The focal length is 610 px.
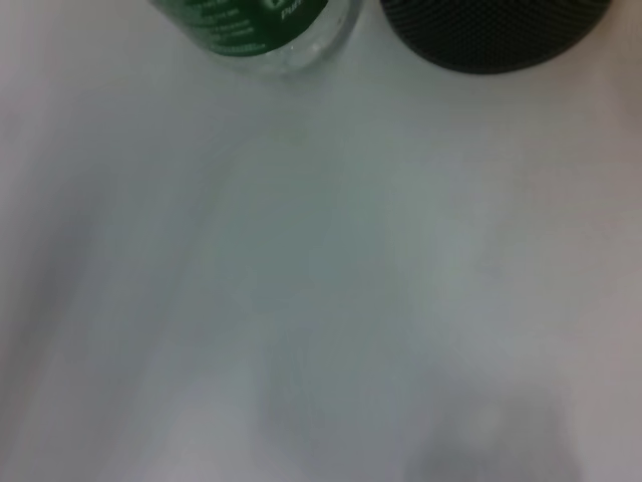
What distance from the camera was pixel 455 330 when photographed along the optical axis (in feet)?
0.638

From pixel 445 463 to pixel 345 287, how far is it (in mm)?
64

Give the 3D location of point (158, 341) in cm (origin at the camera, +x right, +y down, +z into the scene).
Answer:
(-6.1, 3.6, 21.9)

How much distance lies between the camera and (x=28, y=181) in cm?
23.7

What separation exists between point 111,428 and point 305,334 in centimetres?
8.0

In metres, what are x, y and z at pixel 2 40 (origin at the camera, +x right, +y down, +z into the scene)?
(-0.130, -0.081, 0.245)

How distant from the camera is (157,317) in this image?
220 millimetres

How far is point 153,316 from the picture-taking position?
0.220 metres

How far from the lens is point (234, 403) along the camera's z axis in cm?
21.1

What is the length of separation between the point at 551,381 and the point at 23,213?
0.654 feet

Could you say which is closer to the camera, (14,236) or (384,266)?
(384,266)

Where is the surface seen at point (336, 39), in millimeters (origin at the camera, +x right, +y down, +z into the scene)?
(3, -68, 206)

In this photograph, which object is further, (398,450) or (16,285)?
(16,285)

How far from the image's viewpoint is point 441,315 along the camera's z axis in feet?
0.643

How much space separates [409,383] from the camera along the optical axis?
0.197 meters

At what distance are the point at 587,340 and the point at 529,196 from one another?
0.047 m

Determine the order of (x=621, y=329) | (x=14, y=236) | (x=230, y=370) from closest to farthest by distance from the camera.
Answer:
1. (x=621, y=329)
2. (x=230, y=370)
3. (x=14, y=236)

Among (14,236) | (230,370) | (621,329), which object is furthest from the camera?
(14,236)

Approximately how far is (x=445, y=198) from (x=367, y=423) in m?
0.078

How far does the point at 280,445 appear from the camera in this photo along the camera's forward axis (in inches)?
8.10

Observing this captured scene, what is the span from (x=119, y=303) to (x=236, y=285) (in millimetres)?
46

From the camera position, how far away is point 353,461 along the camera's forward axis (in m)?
0.199

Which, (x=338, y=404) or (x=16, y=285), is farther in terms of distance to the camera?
(x=16, y=285)
